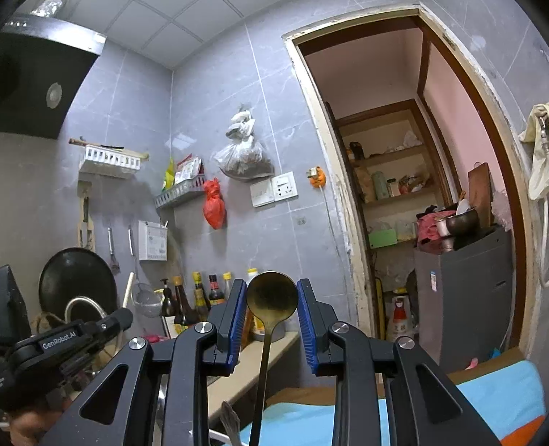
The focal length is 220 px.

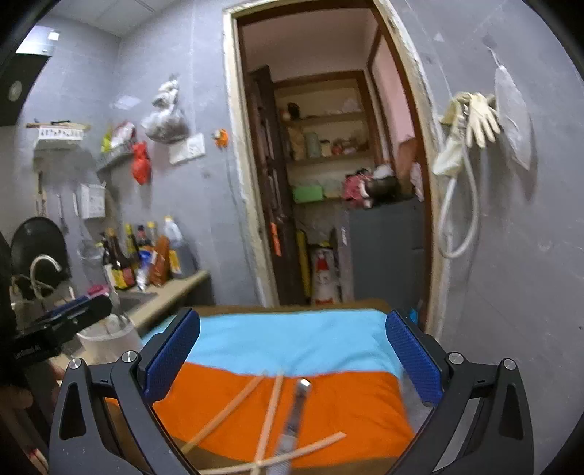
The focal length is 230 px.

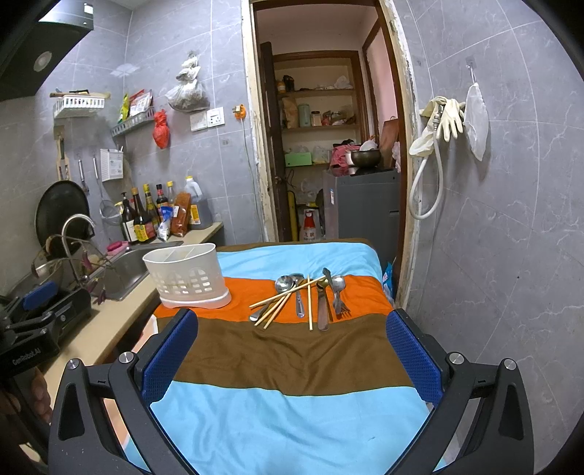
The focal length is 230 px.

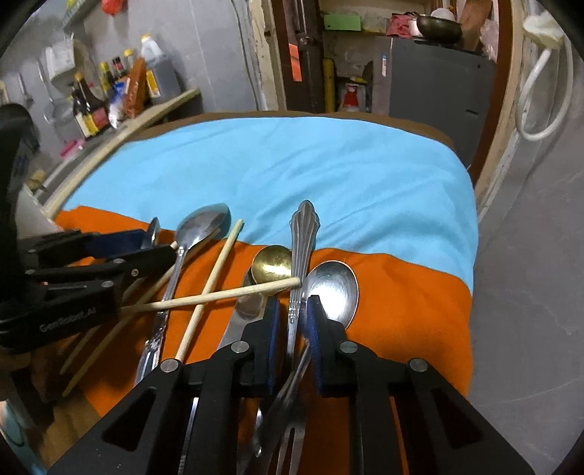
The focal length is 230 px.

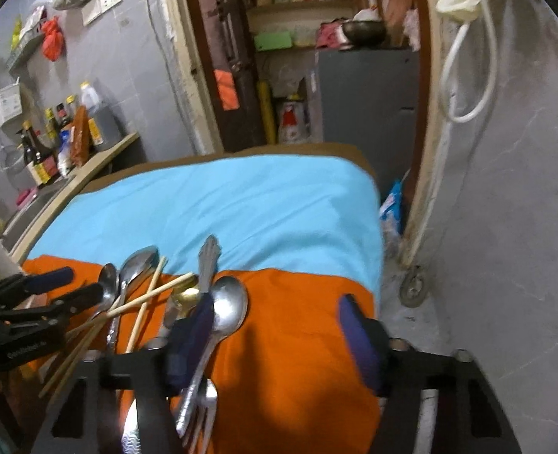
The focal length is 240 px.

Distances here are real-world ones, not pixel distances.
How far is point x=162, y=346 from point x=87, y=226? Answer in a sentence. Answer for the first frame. The actual distance between point x=162, y=346 and point x=87, y=226 is close to 816 millimeters.
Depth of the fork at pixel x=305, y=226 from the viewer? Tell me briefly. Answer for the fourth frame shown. The depth of the fork at pixel x=305, y=226 is 151 millimeters.
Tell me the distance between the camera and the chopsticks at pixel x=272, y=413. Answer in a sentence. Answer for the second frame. The range from the camera to the chopsticks at pixel x=272, y=413 is 228 millimeters.
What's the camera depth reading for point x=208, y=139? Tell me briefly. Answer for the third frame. Point x=208, y=139 appears at a camera distance of 912 millimeters.
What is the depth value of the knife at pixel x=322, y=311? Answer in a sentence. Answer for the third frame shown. The knife at pixel x=322, y=311 appears at a camera distance of 422 millimeters.
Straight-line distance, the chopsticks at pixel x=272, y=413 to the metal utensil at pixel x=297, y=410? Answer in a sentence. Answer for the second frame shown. As the crow flies, the chopsticks at pixel x=272, y=413 to the metal utensil at pixel x=297, y=410 is 34 millimeters.
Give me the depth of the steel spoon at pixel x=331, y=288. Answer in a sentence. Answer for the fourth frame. The steel spoon at pixel x=331, y=288 is at a depth of 125 millimeters.
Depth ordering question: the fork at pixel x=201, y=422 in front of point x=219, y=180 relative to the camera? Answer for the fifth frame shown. yes
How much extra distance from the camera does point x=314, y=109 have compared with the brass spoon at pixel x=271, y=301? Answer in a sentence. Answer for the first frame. Measured from the camera, point x=314, y=109 sits behind the brass spoon at pixel x=271, y=301 by 616 millimeters.
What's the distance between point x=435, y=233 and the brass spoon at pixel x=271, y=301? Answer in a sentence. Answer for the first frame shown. A straight line from point x=435, y=233 to the brass spoon at pixel x=271, y=301 would be 1606 millimeters long.
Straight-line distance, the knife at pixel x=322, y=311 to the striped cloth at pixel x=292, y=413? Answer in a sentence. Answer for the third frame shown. As the crow flies, the knife at pixel x=322, y=311 to the striped cloth at pixel x=292, y=413 is 222 millimeters.
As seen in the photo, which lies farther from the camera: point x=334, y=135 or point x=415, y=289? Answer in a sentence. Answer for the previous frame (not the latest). Of point x=334, y=135 and point x=415, y=289, the one with the larger depth is point x=334, y=135.
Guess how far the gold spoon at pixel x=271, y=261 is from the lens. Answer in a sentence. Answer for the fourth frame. The camera sees the gold spoon at pixel x=271, y=261 at a depth of 141 millimeters.
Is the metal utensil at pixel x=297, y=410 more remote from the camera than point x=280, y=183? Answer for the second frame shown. no
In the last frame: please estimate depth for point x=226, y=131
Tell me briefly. Point x=226, y=131 is at a depth of 785 millimeters.
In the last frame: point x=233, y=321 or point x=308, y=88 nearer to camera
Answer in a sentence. The nearer to the camera, of point x=233, y=321 and point x=308, y=88, is point x=233, y=321.
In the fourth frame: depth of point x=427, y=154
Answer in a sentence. From where the picture was taken, point x=427, y=154 is about 175 millimeters away.
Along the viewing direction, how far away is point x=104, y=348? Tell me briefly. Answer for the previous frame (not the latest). The z-distance from the camera to point x=104, y=348 is 105 millimeters.
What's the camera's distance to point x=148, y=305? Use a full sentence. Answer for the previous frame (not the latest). The distance between the camera and point x=148, y=305 comes out to 120 millimeters.
